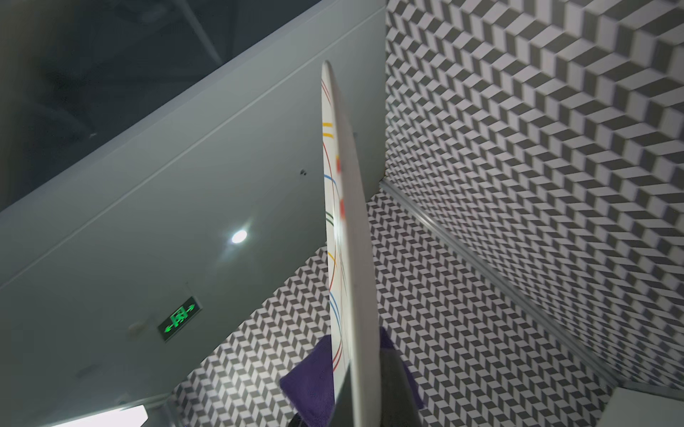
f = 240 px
Q: Which one is less deep in the scene, point (582, 129) or point (415, 342)?
a. point (415, 342)
b. point (582, 129)
A: b. point (582, 129)
Q: camera to point (469, 261) distance pls
a. 1.430 metres
b. 0.452 metres
c. 0.804 metres
d. 0.254 metres
A: c. 0.804 metres
Q: What distance is point (395, 245) from the camera at?
a. 0.862 metres
b. 0.310 metres
c. 0.517 metres
d. 1.438 metres
A: a. 0.862 metres
Q: which is nearer, point (490, 117) or point (206, 394)
a. point (490, 117)
b. point (206, 394)
A: a. point (490, 117)
Q: Please report the distance between the lens and point (428, 276).
a. 2.813 metres
b. 0.812 metres
c. 5.233 metres
d. 1.512 metres
A: b. 0.812 metres
Q: Distance from point (582, 129) to point (469, 261)?
a. 2.306 metres
b. 0.254 metres
c. 1.105 metres
d. 0.529 metres
A: d. 0.529 metres
